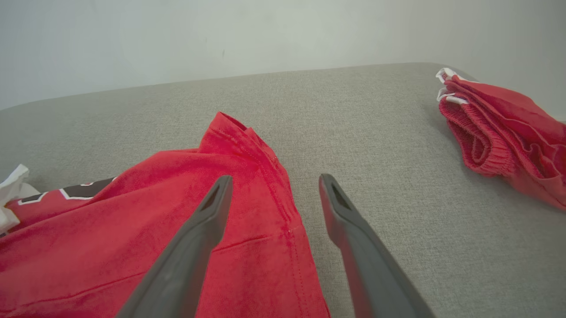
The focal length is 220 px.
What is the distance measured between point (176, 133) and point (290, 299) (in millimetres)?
241

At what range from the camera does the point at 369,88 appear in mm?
331

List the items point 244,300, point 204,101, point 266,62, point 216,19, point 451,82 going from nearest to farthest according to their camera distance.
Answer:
point 244,300 < point 451,82 < point 204,101 < point 216,19 < point 266,62

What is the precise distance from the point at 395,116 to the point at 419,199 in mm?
126

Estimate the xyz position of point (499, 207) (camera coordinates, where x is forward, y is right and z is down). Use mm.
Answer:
(188, 193, 29)

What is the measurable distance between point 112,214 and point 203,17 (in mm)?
504

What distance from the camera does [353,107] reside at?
294 mm

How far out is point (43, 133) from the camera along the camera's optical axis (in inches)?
12.27

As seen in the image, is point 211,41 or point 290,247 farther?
point 211,41

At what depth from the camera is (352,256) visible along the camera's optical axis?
7.2 centimetres

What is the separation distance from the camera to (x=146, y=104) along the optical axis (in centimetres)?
34.9

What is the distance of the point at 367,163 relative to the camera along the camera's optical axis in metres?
0.226

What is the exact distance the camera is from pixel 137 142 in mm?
274

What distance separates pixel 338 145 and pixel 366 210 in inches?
3.29

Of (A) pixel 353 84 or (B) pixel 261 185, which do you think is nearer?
(B) pixel 261 185

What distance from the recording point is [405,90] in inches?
12.67

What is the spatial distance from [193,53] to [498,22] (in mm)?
730

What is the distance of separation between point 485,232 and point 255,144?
21.1 cm

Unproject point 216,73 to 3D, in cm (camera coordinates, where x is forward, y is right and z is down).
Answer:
(57.0, -17.8, -27.1)

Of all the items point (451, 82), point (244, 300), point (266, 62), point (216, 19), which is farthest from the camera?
point (266, 62)

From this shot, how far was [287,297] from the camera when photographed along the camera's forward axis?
150 mm

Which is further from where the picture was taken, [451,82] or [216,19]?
[216,19]

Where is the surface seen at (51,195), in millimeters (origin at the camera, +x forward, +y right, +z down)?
(180, -202, 17)
